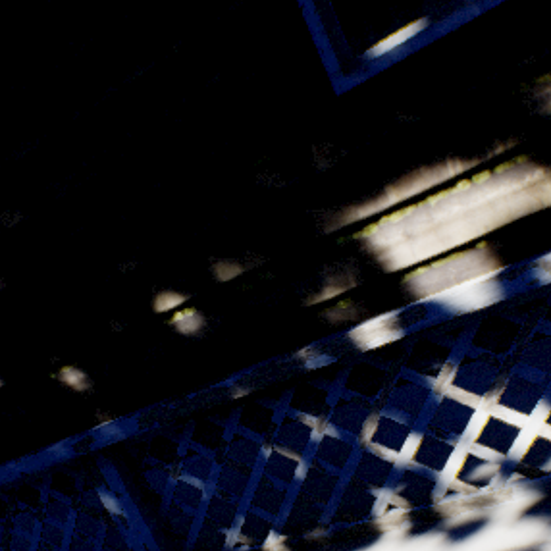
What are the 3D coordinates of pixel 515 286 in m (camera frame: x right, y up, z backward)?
(0.92, -0.06, -2.47)

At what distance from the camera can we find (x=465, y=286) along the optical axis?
2.55 metres

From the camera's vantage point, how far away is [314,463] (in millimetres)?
3069

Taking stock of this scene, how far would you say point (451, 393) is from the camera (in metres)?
2.82

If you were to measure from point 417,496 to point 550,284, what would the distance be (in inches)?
53.0

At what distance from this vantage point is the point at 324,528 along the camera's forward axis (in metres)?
3.11

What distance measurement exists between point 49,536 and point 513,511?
4282 mm

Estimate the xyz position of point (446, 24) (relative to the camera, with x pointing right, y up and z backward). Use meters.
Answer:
(0.61, 0.89, -2.48)

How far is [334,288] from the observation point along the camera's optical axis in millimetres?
2776

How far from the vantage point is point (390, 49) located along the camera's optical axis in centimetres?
259

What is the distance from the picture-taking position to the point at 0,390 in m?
3.40

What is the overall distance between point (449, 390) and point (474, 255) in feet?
2.09

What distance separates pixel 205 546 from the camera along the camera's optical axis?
3.71 m

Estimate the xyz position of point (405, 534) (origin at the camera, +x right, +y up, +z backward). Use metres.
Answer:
(0.64, -1.28, -2.91)

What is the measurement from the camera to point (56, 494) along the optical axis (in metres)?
3.57

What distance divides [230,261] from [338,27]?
1.03m
